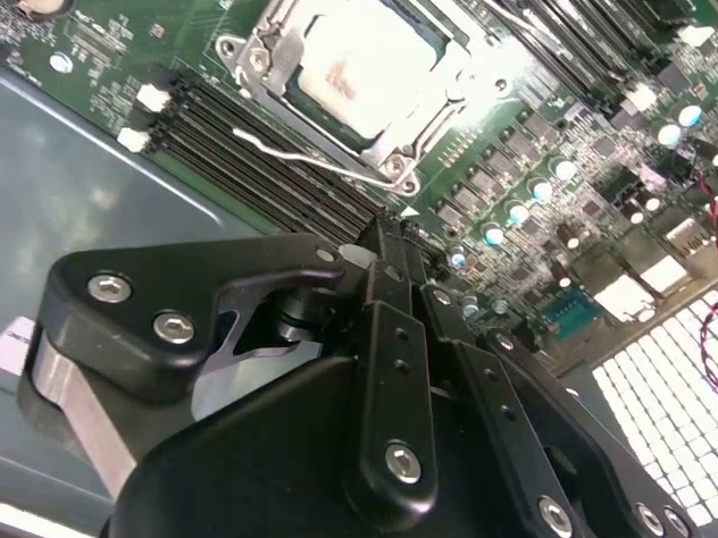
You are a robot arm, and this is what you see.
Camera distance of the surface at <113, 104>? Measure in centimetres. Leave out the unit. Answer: 18.9
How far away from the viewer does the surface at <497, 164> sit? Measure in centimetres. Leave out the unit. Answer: 19.0
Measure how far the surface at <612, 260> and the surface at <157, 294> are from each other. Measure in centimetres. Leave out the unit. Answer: 19.7
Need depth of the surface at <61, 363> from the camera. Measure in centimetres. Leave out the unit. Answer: 6.8
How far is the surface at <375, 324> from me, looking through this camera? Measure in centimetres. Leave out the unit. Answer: 9.2
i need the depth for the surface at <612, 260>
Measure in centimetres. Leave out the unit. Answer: 20.3
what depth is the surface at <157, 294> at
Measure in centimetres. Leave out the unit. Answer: 7.4
